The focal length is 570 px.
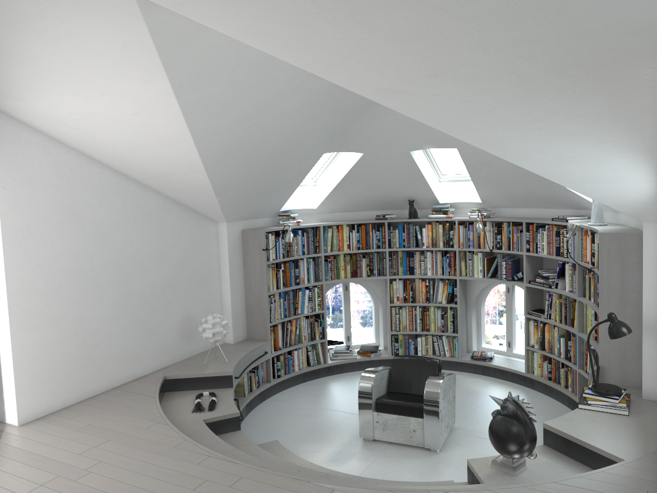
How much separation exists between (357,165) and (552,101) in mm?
3931

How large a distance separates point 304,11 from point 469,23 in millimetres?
778

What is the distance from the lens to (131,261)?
569 cm

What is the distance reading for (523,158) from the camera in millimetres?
3854

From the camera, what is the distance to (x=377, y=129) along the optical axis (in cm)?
638

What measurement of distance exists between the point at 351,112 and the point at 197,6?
3079 millimetres

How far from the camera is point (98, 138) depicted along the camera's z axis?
4.79 metres

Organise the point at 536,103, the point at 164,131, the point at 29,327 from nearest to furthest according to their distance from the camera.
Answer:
1. the point at 536,103
2. the point at 164,131
3. the point at 29,327

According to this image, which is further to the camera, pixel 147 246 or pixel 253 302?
pixel 253 302

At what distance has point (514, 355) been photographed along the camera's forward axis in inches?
299

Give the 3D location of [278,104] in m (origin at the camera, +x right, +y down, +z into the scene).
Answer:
(-0.41, -1.04, 4.74)

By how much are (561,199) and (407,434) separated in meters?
3.13

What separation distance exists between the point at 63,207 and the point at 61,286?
2.29 feet

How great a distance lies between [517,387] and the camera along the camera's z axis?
697cm

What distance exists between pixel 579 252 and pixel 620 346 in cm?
122

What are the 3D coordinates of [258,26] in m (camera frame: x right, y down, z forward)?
(-0.36, -1.04, 2.91)

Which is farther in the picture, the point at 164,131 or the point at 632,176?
the point at 164,131

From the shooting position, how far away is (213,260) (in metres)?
6.75

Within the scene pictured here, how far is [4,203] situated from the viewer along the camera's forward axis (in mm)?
4583

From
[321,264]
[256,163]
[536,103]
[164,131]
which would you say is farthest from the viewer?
[321,264]

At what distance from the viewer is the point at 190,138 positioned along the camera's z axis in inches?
176

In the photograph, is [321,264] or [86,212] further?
[321,264]

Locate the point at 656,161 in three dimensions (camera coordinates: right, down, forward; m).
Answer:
(2.07, -0.43, 3.59)
